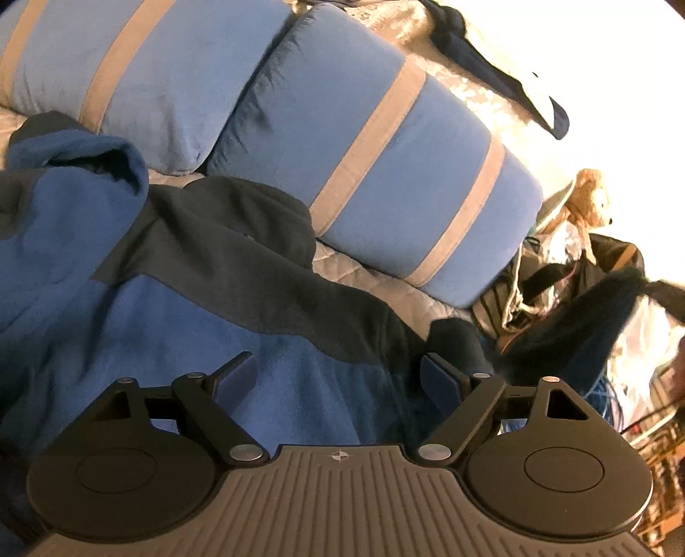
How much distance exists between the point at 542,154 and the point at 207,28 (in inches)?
27.99

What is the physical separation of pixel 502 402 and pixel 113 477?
0.10 metres

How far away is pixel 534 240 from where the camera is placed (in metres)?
0.60

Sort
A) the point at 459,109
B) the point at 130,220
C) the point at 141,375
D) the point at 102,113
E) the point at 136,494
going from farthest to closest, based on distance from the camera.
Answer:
the point at 459,109 → the point at 102,113 → the point at 130,220 → the point at 141,375 → the point at 136,494

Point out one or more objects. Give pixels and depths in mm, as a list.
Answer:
- plush toy (587, 202): 700 mm
- bed (377, 279): 501 mm

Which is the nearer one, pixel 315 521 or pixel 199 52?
pixel 315 521

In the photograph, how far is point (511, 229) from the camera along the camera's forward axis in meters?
0.54

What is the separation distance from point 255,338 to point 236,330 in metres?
0.02

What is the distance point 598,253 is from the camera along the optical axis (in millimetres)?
866

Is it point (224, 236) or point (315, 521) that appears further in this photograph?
point (224, 236)

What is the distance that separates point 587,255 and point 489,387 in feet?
2.88

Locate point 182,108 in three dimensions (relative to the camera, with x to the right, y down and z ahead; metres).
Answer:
(-0.205, -0.222, 0.314)

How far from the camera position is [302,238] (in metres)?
0.36

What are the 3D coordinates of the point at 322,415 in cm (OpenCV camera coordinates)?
(-1.8, 12.1, 26.3)

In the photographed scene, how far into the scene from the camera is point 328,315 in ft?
1.15

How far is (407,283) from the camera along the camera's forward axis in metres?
0.55

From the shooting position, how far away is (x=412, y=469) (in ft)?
0.17

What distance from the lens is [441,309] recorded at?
58.3 cm
